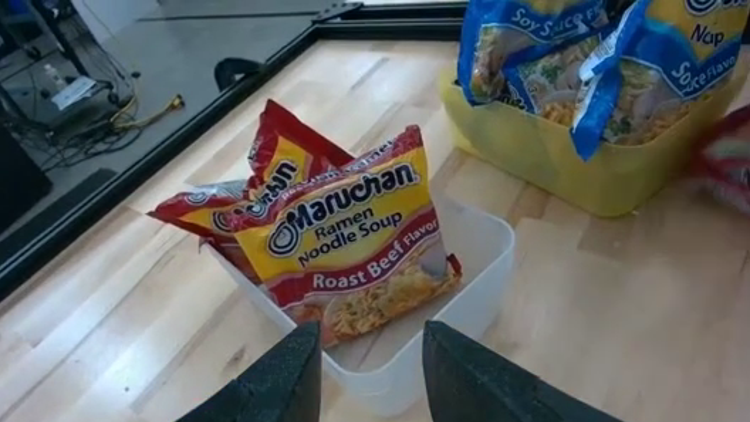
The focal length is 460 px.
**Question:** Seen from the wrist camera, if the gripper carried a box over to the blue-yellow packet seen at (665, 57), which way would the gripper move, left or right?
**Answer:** right

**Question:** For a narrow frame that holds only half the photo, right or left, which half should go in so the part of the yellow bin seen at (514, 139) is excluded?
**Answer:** left

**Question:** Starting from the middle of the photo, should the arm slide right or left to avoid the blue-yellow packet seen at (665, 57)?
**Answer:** left

